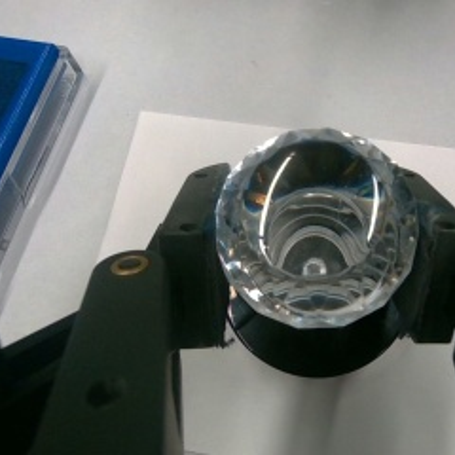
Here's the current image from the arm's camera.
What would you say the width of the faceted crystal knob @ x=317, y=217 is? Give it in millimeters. About 43 mm, judging by the image.
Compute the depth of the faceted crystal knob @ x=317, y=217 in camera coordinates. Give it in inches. Somewhere near 4.0 in.
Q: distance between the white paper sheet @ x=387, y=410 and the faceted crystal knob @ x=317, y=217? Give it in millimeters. My estimate is 60 mm.
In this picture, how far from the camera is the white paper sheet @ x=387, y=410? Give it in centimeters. It's 11.5 cm away.
